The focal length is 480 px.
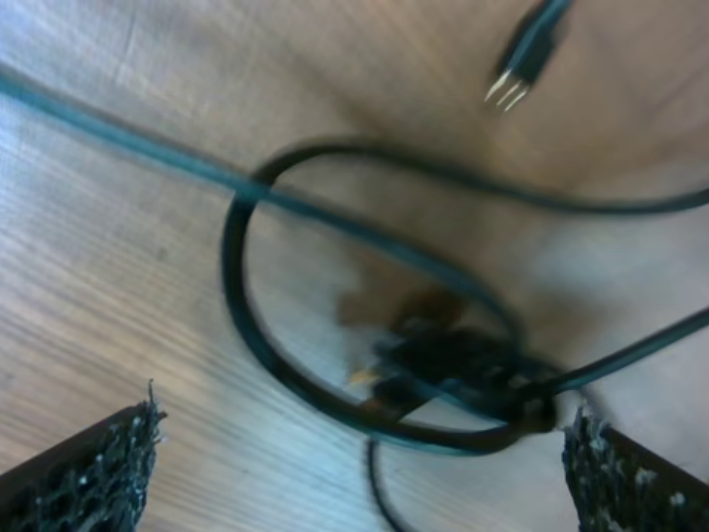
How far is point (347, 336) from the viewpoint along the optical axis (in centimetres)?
19.6

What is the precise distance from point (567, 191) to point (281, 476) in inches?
7.25

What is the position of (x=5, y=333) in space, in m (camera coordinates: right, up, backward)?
(-0.122, -0.023, -0.169)

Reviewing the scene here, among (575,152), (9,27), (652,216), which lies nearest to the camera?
(9,27)

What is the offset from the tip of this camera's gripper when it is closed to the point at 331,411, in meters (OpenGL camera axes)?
(-0.012, -0.032, -0.122)

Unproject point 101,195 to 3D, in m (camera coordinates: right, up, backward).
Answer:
(-0.078, 0.022, -0.150)

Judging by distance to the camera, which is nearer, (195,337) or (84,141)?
(84,141)

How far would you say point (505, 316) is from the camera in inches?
8.09

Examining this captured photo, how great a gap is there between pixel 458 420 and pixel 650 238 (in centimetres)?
12.1

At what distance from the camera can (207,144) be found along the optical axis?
14.7 cm

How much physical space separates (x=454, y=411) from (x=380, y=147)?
13.9 cm

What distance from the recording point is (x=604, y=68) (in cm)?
15.6

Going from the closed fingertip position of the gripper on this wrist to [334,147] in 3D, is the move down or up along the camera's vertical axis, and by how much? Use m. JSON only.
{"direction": "up", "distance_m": 0.072}

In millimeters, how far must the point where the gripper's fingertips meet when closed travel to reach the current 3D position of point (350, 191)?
91

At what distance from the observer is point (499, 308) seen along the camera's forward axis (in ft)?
0.665

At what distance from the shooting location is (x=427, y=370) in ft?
0.656

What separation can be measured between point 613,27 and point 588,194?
58 millimetres

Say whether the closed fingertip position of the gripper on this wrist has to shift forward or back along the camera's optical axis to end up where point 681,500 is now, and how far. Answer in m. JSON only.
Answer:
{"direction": "back", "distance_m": 0.032}

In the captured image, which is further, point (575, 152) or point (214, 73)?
point (575, 152)

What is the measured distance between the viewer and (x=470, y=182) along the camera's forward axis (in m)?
0.170

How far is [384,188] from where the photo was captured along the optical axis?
0.165 meters

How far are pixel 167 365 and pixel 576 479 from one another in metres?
0.150

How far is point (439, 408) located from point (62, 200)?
6.97 inches

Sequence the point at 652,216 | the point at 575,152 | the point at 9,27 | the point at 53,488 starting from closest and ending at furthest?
1. the point at 53,488
2. the point at 9,27
3. the point at 575,152
4. the point at 652,216

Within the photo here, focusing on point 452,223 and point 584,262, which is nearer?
point 452,223

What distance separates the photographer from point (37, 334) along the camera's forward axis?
0.562 ft

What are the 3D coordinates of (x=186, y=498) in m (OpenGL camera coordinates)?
(-0.081, -0.112, -0.231)
